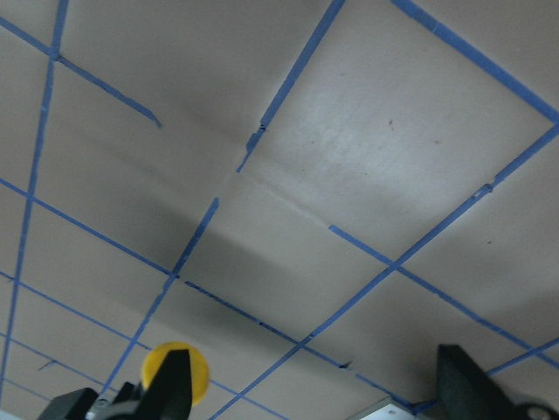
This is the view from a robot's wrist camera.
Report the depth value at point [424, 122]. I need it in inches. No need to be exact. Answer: 16 in
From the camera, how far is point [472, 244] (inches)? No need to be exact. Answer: 19 in
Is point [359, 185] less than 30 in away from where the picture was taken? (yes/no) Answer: yes
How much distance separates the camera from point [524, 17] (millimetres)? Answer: 343 mm
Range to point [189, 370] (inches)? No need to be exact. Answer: 6 in
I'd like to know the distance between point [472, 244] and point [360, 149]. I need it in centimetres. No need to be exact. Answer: 19 cm
